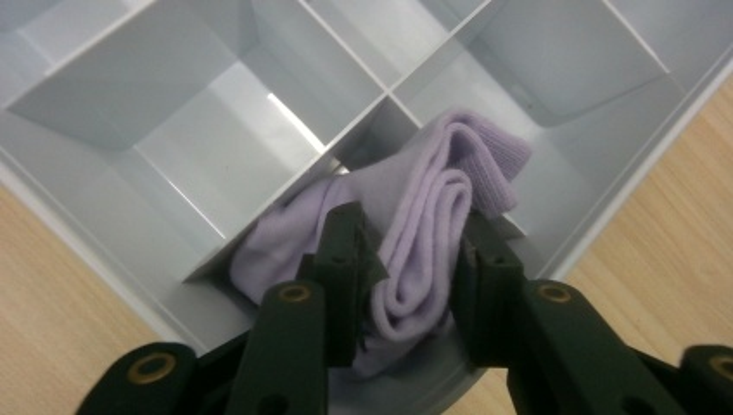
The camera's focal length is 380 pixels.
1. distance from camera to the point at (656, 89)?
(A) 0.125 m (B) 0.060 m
A
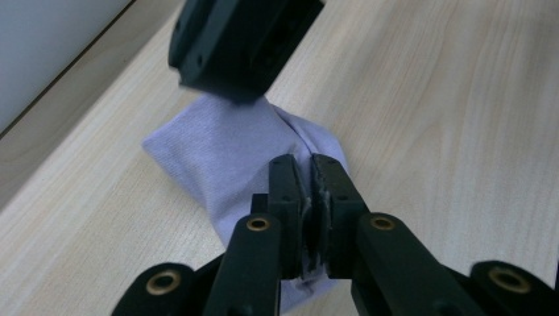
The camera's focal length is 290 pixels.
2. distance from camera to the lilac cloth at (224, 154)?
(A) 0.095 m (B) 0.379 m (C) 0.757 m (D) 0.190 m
A
